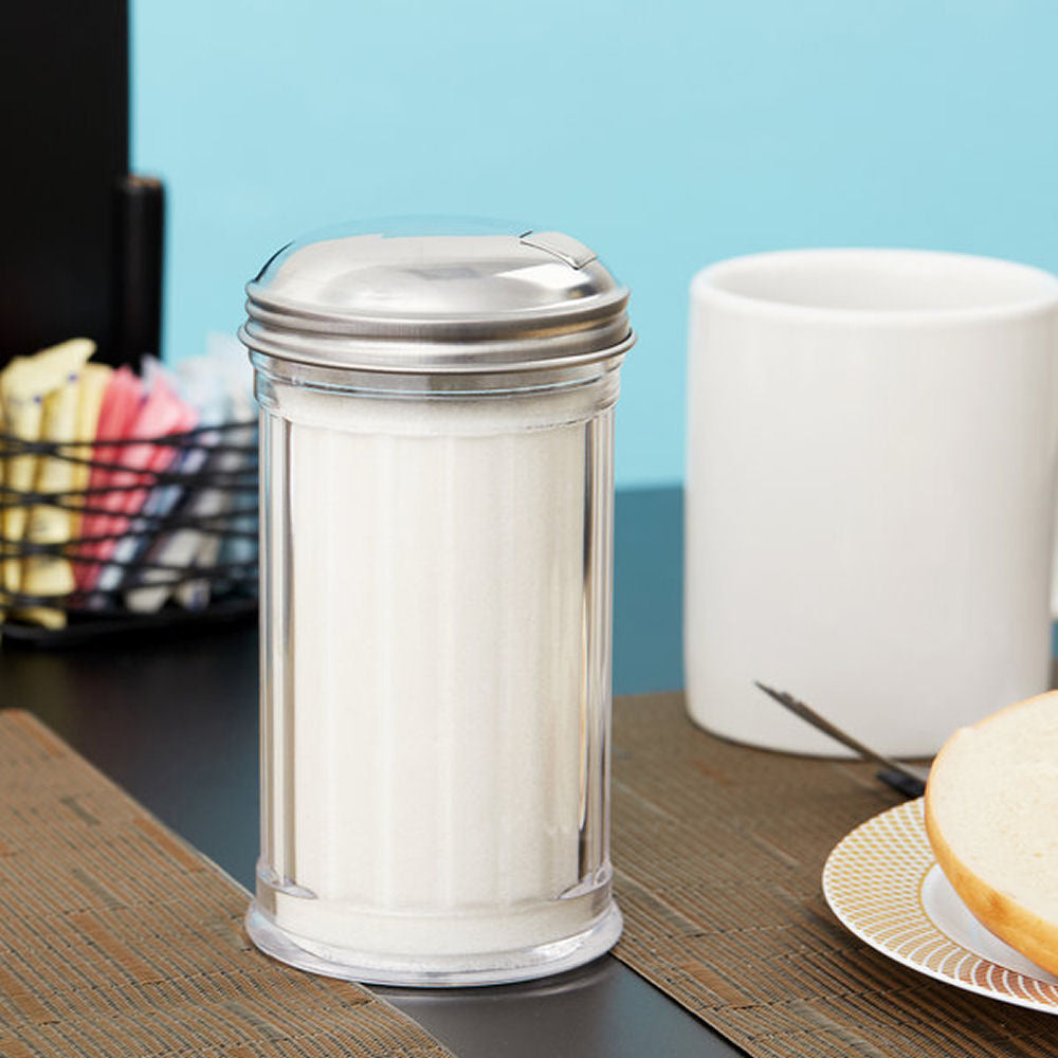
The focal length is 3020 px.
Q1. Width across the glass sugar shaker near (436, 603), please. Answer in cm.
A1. Best guess: 6.4cm.

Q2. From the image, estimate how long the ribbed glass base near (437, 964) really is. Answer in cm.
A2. I'd put the ribbed glass base near (437, 964) at 6.8cm.

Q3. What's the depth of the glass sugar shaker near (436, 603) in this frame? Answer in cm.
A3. Estimated at 54.6cm.

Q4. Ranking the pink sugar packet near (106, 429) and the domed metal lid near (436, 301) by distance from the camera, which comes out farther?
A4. It's the pink sugar packet.

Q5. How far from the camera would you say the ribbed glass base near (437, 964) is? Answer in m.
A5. Maybe 0.560m.

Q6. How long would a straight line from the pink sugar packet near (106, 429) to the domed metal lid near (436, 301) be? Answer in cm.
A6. They're about 27.7cm apart.

